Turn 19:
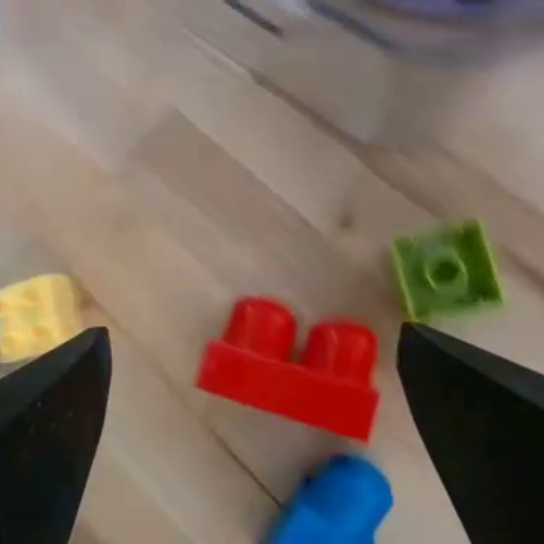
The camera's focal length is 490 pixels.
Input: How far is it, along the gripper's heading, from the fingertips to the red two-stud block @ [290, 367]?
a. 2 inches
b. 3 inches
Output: a
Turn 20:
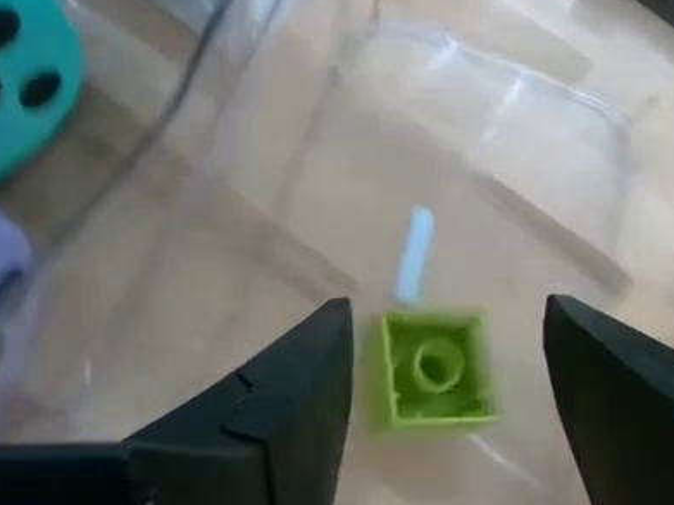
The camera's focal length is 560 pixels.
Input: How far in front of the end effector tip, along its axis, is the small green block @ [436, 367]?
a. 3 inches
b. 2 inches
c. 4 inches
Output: a
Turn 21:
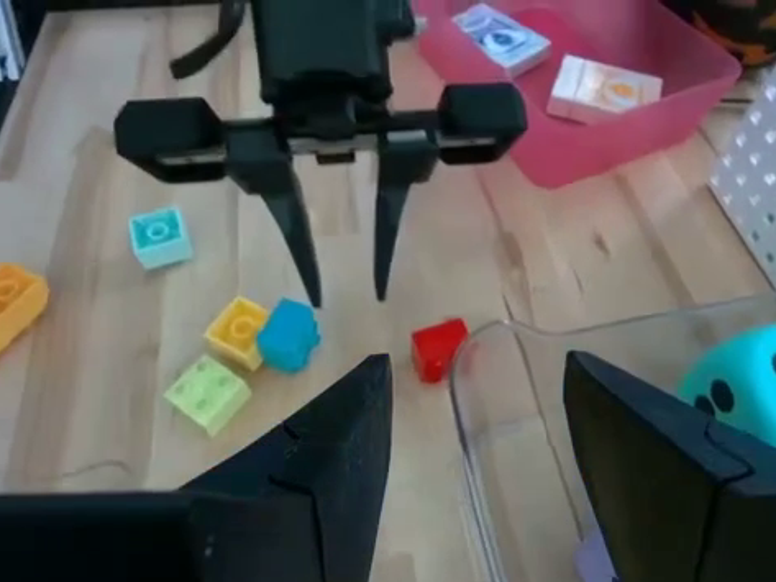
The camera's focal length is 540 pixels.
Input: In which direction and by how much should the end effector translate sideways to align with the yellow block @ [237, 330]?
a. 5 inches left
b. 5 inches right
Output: a
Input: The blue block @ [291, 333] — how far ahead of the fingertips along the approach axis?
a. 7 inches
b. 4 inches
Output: a
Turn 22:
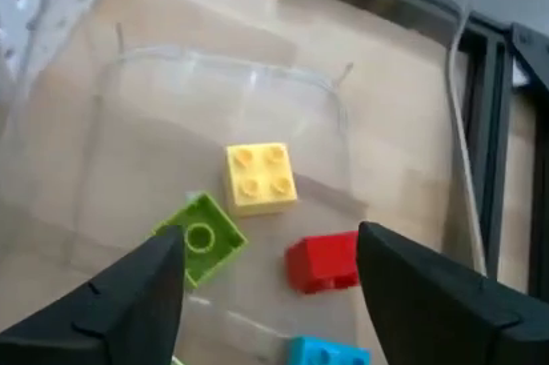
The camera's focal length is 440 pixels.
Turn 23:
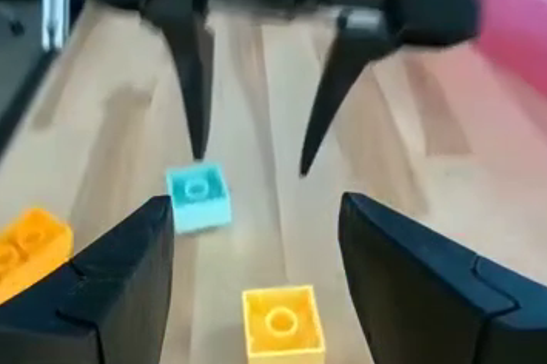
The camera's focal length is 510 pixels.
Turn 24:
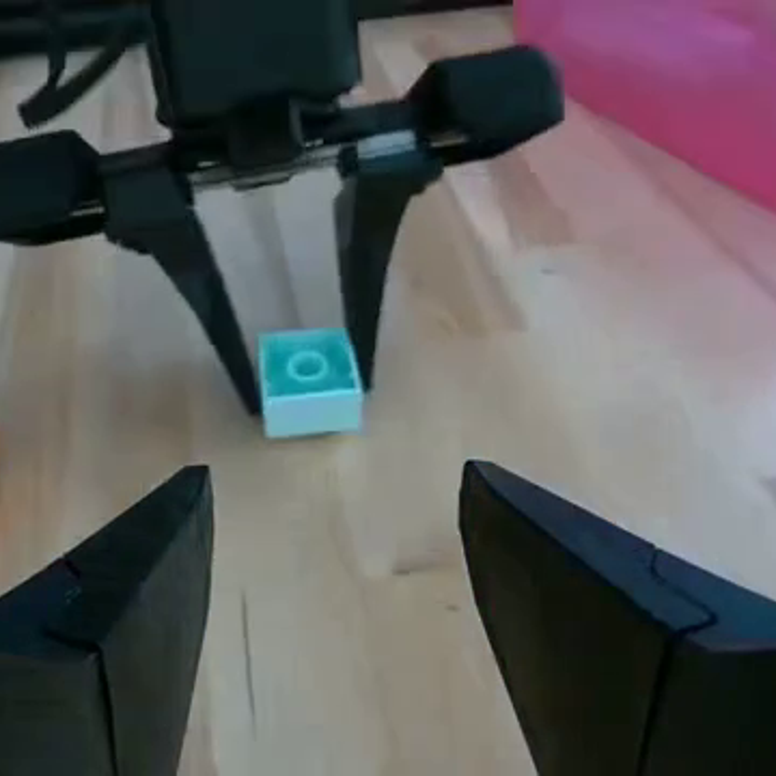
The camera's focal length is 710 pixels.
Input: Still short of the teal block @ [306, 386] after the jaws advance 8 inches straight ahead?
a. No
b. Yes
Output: a
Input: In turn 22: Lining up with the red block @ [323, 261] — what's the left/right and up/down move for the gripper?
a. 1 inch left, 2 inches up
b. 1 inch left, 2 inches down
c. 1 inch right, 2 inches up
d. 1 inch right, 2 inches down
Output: d
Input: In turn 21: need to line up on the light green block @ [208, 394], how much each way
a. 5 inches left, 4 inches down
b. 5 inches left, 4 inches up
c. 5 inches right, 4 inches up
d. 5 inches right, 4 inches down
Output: a
